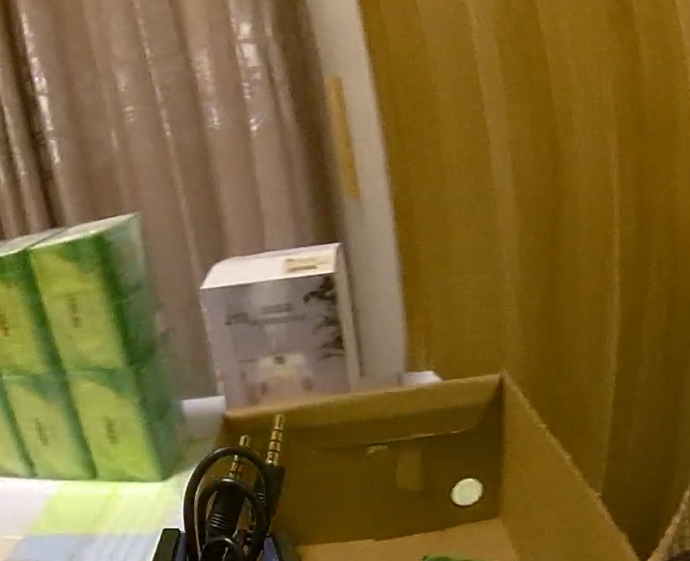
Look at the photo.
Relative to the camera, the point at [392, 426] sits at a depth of 43 cm.
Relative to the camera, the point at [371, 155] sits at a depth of 83 cm.
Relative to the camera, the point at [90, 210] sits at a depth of 149 cm.
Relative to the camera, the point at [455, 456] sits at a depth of 44 cm.
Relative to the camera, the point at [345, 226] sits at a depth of 151 cm.
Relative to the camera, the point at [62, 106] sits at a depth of 143 cm.
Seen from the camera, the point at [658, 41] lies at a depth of 69 cm.
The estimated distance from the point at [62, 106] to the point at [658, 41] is 135 cm.
